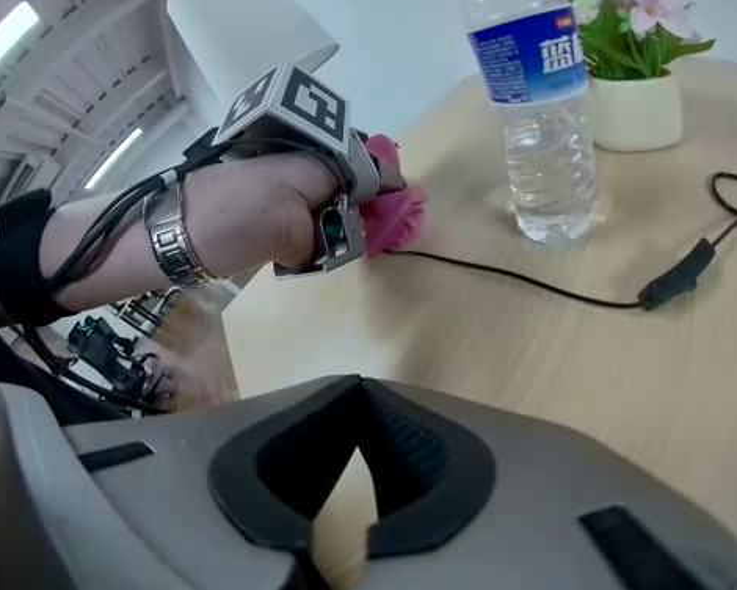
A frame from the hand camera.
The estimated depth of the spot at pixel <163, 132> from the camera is 2561 mm.
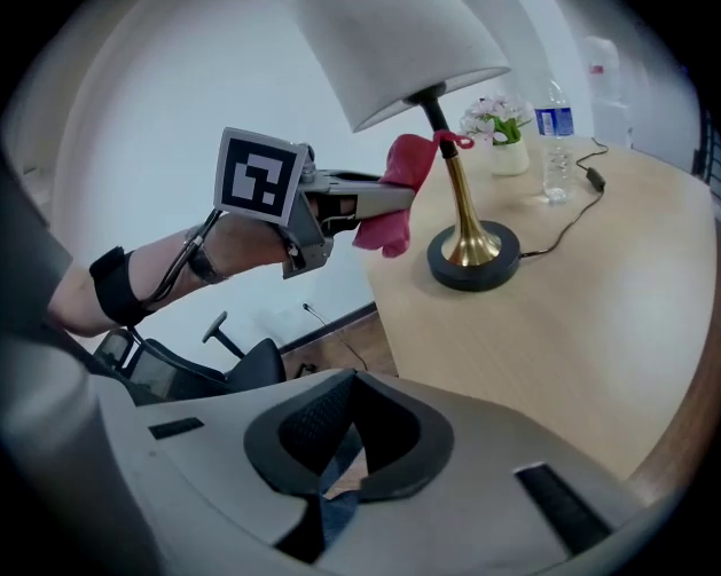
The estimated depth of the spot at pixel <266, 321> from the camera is 1158 mm.
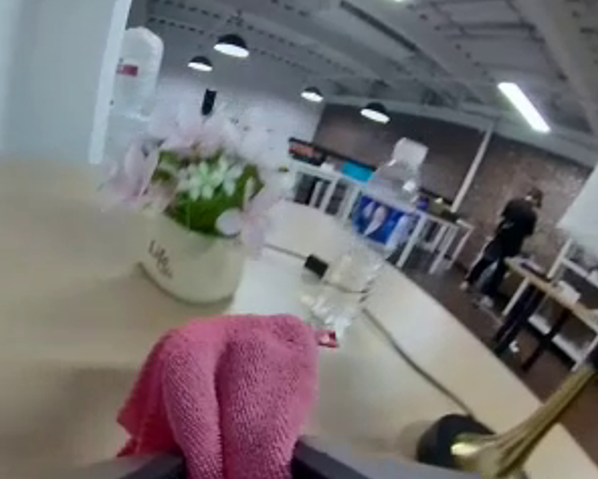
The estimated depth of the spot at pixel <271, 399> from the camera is 95 mm.
